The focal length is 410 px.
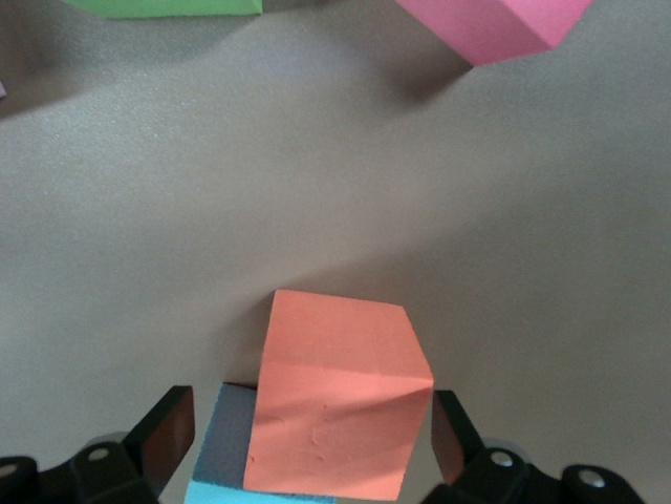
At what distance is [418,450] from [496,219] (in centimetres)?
13.7

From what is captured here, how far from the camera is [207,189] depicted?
174 mm

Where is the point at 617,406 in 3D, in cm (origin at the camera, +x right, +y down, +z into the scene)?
(15.6, 8.4, 22.5)

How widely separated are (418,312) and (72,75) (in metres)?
0.178

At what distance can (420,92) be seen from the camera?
16.5 centimetres

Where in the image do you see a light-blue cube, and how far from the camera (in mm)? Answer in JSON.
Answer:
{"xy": [226, 462], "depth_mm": 166}

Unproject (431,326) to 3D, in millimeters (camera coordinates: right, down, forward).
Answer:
(46, 35, 202)

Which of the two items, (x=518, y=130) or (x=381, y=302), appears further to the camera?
(x=381, y=302)

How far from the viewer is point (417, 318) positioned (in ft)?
0.658

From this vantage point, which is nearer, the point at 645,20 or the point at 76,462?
the point at 76,462

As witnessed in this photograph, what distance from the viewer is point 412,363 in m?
0.151

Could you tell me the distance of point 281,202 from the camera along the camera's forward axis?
0.177 m

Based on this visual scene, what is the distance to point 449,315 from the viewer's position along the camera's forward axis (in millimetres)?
201

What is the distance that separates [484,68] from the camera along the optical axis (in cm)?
16.4

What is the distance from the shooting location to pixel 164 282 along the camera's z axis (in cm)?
18.7

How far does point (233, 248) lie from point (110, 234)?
54 mm

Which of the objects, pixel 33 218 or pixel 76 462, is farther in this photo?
pixel 33 218

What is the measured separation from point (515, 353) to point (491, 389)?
0.024 metres
